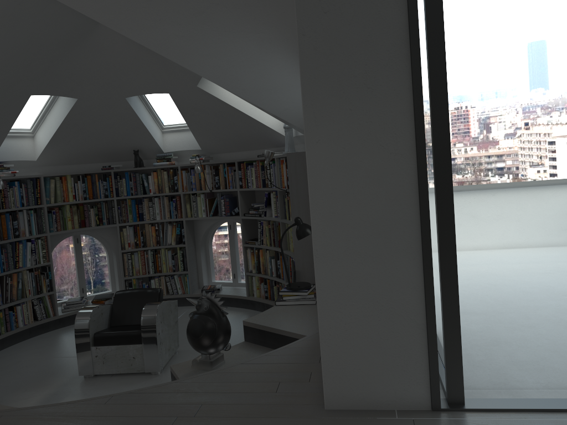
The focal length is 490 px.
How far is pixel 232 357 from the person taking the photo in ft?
12.2

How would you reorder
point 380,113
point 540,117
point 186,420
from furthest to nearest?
1. point 540,117
2. point 186,420
3. point 380,113

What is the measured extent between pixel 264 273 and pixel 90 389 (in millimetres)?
2585

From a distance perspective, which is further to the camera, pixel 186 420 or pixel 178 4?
pixel 178 4

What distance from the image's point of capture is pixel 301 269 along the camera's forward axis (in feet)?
16.4

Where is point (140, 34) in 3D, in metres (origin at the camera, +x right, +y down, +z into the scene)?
(-0.93, -1.06, 3.17)

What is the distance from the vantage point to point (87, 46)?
5.28m

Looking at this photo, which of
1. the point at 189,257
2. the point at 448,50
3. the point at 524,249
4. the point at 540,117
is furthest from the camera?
the point at 448,50

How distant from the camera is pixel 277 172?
5.88 m

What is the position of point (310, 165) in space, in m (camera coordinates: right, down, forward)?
(0.13, -0.16, 2.40)

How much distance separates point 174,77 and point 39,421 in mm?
4002

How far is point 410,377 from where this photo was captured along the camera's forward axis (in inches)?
94.6

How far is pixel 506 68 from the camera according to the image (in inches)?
659

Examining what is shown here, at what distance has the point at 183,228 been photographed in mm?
7072

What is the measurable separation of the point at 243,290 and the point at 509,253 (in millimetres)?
3556

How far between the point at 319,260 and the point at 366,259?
0.76 feet

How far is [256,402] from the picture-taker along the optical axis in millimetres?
2614

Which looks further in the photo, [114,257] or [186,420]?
[114,257]

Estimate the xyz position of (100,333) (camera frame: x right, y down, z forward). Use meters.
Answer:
(-1.79, 1.33, 4.80)

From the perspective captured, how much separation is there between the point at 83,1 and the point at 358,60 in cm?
171

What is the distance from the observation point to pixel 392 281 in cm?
238

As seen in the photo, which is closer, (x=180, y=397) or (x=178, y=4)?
(x=180, y=397)

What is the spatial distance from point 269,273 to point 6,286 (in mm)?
3230
